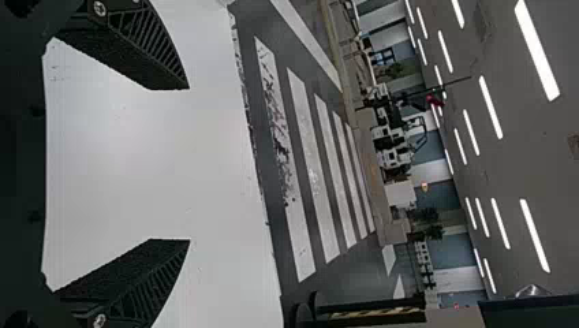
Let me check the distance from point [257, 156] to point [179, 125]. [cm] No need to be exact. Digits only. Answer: 182
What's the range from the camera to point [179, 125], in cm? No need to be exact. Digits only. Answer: 47
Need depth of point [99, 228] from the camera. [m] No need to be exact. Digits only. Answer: 0.31
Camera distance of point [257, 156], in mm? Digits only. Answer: 2283
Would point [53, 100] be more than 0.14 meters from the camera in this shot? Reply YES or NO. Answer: YES
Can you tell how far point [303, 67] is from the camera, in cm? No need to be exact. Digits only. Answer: 421
